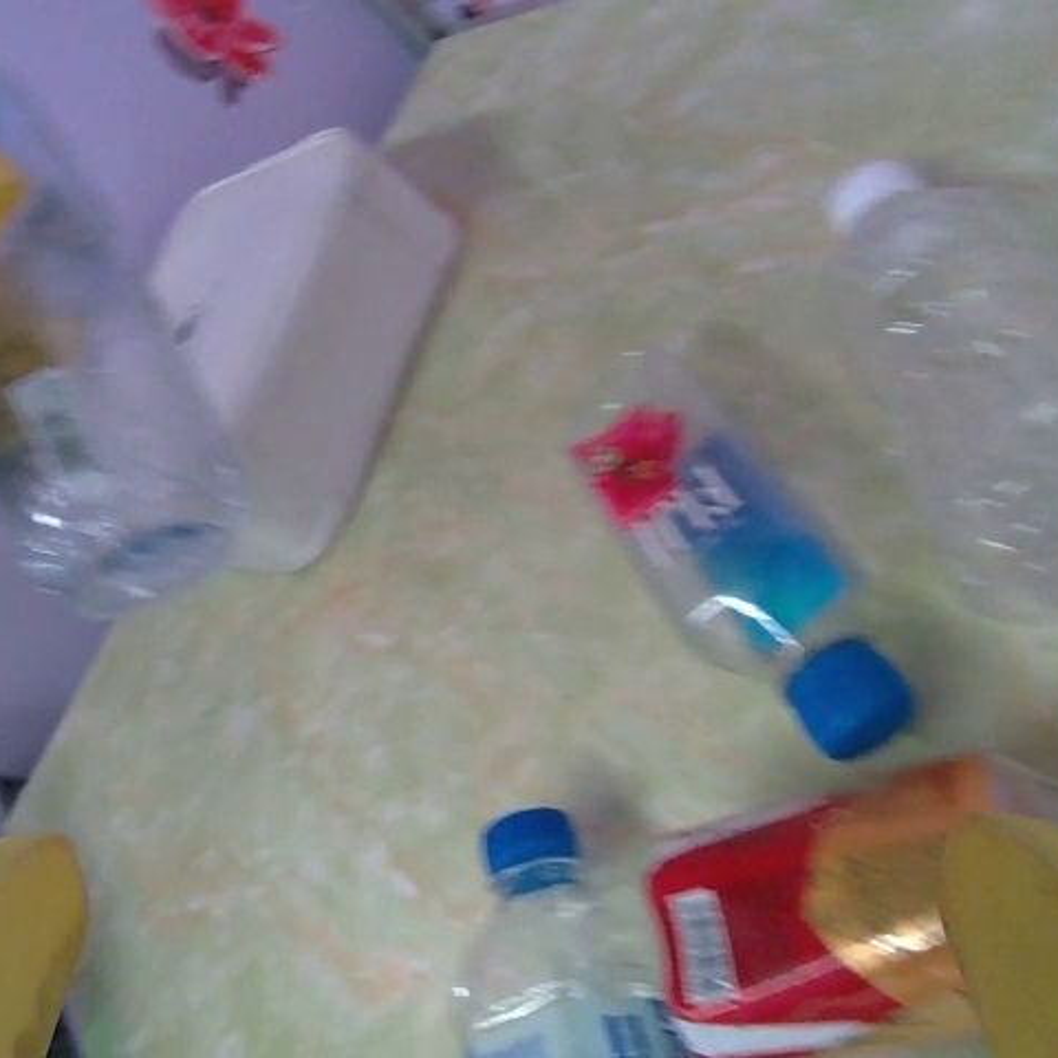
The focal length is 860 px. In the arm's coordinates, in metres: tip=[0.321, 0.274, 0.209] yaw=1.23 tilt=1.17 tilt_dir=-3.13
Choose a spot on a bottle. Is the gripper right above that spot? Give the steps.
Bottle: at (743, 567)
Going straight down, the gripper lands at: (926, 985)
Offset right in the picture: about -0.022 m
Offset up in the picture: about 0.116 m
Picture right, in the arm's axes = (cos(yaw), sin(yaw)) = (cos(1.23), sin(1.23)) = (0.334, 0.942)
Picture up, in the arm's axes = (-sin(yaw), cos(yaw)) = (-0.942, 0.334)
Move = offset right * picture right + offset up * picture up = -0.022 * (0.334, 0.942) + 0.116 * (-0.942, 0.334) = (-0.117, 0.018) m
New position = tip + move = (0.321, 0.274) + (-0.117, 0.018) = (0.204, 0.292) m
Length of the move = sqrt((-0.117)^2 + 0.018^2) = 0.118 m
Lined up (within 0.02 m)? 0.118 >= 0.02, so no
